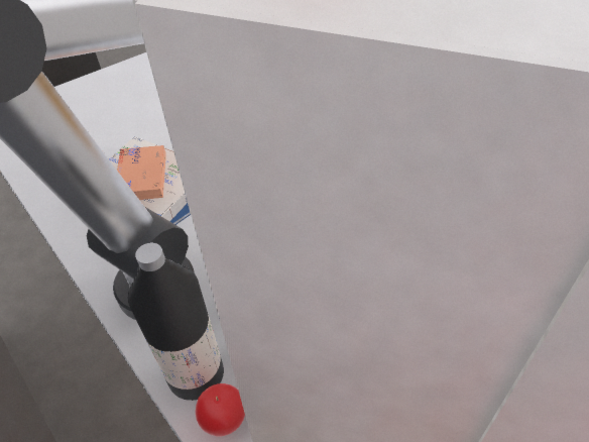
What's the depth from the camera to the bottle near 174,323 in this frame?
About 690 mm
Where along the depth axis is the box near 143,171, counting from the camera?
About 1104 mm
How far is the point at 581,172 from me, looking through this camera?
About 274 mm
